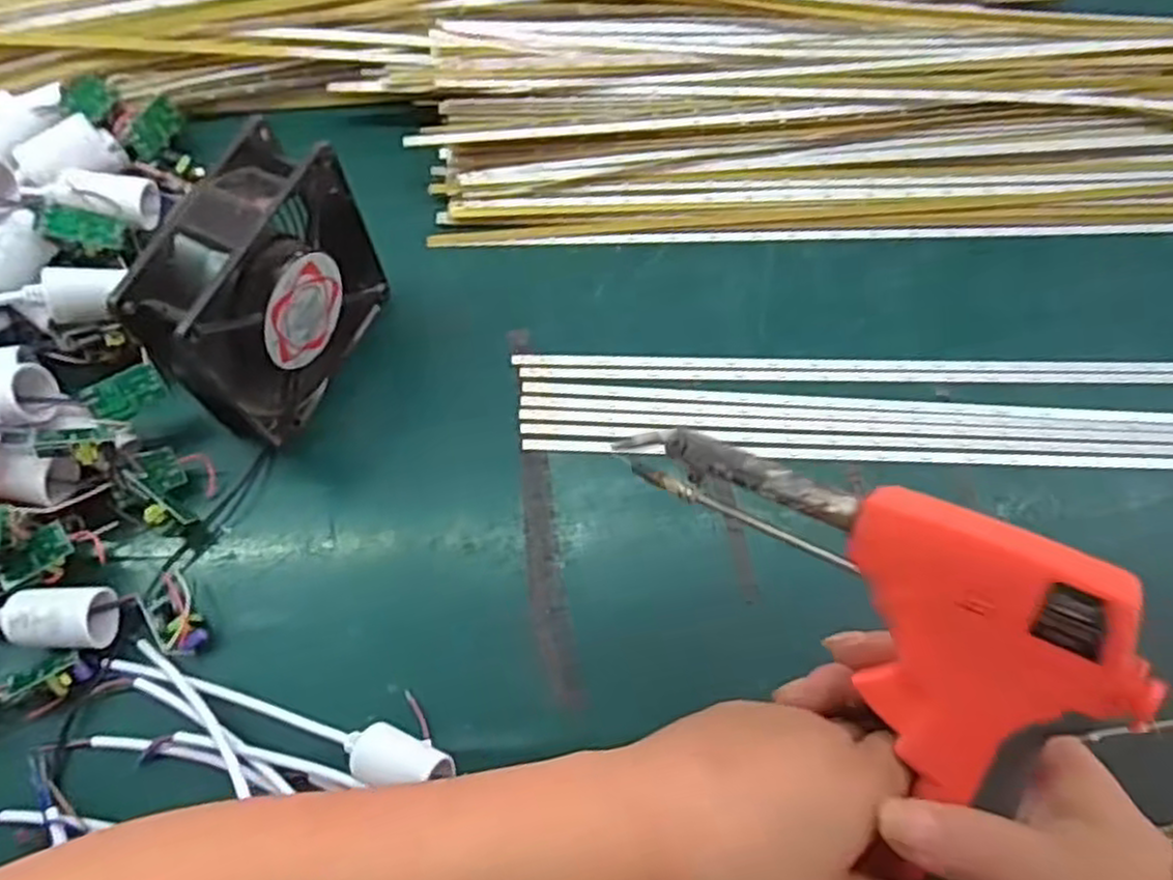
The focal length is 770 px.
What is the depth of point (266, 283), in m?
0.368
